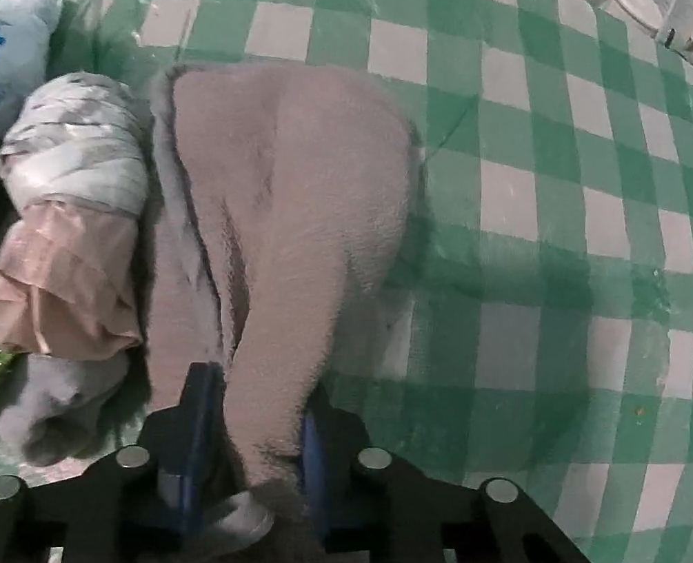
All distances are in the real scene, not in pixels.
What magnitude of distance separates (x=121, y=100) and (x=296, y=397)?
12.4 cm

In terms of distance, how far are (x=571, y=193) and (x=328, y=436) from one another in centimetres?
17.2

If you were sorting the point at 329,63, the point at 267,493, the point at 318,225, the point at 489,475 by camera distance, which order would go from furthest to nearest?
the point at 329,63, the point at 489,475, the point at 318,225, the point at 267,493

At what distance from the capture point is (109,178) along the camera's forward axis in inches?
4.43

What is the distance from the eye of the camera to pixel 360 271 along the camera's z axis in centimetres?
12.7

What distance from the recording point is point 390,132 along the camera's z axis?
0.15 meters

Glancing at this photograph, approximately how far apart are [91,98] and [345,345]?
13.1 cm

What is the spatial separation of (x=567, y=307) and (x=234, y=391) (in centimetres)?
15.1

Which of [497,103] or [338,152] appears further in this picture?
[497,103]

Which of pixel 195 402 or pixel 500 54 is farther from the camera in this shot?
pixel 500 54

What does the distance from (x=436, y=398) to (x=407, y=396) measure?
1.2 centimetres

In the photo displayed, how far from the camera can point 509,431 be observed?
162 millimetres

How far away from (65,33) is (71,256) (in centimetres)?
15.3

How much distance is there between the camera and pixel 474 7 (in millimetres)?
192

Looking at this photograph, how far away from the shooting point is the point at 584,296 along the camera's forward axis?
0.585 ft

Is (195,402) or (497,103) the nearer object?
(195,402)

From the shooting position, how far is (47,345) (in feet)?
0.31

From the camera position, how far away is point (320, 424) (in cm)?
9.2

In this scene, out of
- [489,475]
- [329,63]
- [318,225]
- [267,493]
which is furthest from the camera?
[329,63]

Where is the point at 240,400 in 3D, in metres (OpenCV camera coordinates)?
(-0.025, 0.029, 0.098)

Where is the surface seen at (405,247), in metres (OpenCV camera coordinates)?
(0.024, -0.014, 0.172)

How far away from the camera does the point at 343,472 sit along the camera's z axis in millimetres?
78

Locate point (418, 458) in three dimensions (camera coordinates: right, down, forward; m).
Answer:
(0.030, 0.067, 0.153)
